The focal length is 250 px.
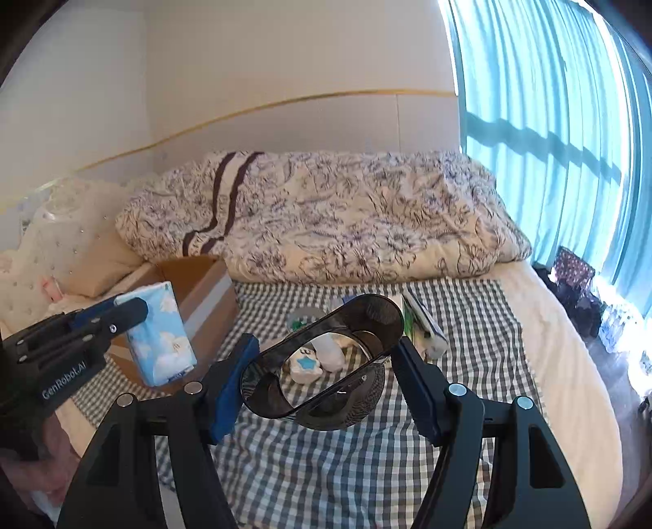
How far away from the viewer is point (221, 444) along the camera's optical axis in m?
0.290

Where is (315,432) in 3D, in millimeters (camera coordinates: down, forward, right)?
(227, 305, -14)

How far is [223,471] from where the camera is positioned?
0.251 metres

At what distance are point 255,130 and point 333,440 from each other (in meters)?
1.493

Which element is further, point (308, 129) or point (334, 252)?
point (308, 129)

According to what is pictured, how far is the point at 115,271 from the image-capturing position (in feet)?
2.597

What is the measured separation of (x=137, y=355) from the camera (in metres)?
0.142

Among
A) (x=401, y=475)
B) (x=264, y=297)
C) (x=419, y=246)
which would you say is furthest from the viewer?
(x=264, y=297)

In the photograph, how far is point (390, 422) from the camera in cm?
30.7

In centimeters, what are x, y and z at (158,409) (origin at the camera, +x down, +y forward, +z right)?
(4.7, 6.3, -5.7)

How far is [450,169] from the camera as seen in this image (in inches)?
27.60

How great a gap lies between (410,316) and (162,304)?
1.174ft

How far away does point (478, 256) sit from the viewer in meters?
0.521

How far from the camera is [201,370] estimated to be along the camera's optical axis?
389mm

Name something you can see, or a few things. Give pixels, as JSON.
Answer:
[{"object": "black oval mirror", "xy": [322, 358]}]

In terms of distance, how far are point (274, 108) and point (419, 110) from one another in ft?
2.590

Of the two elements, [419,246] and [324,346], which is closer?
[324,346]

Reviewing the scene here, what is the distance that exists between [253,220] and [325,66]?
37.49 inches
